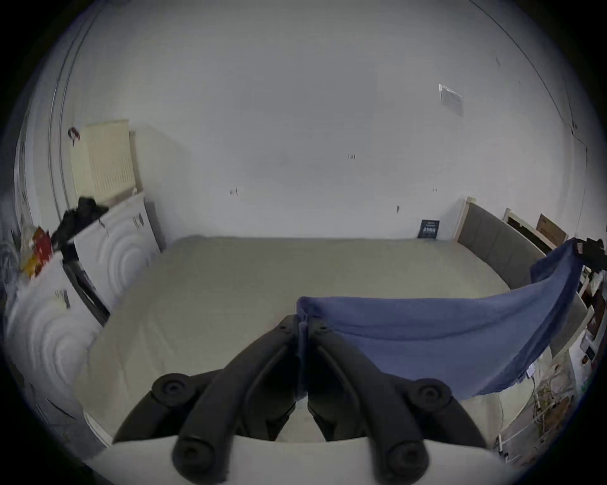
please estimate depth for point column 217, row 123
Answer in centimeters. 73.8
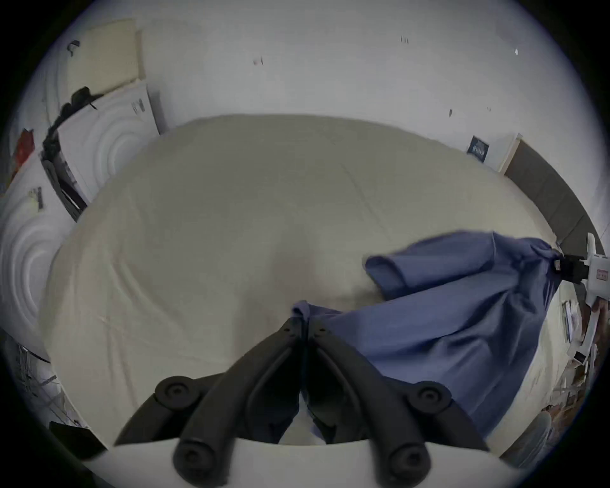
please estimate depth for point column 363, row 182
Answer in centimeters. 31.3
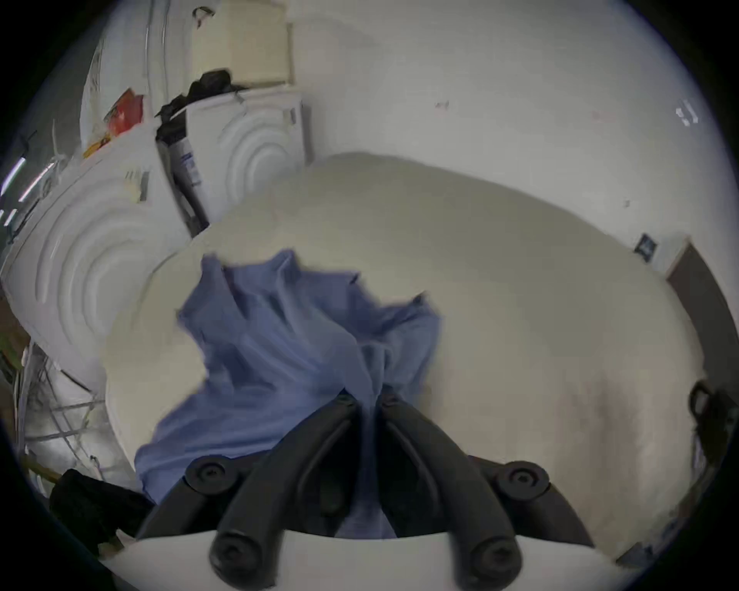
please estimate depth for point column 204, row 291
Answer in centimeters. 29.0
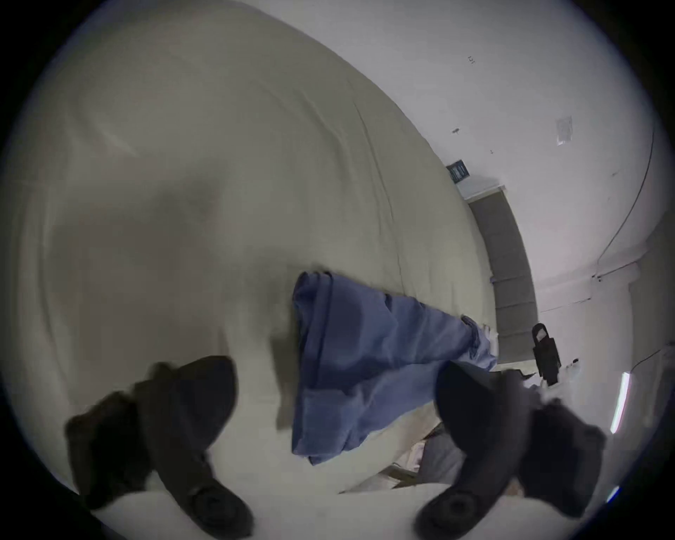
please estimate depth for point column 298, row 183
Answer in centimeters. 17.1
